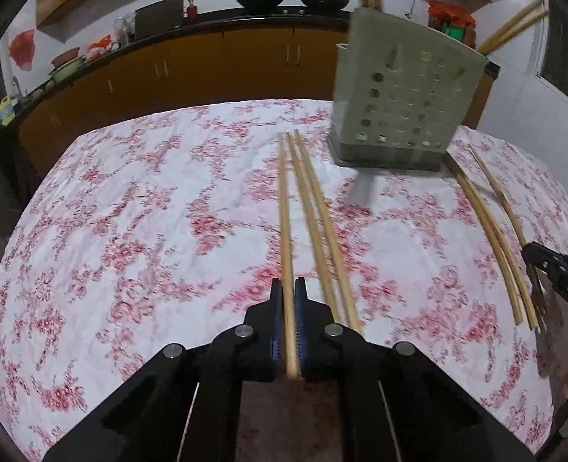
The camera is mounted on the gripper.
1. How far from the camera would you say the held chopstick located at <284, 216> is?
about 16.2 centimeters
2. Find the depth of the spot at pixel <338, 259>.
about 14.3 centimeters
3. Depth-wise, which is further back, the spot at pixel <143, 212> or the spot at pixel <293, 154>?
the spot at pixel <293, 154>
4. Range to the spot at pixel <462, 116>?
about 15.5 centimeters
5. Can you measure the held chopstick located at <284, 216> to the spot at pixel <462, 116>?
about 20.1 centimeters
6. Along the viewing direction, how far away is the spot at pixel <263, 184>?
about 18.5 centimeters
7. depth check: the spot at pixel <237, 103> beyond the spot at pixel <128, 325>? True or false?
true
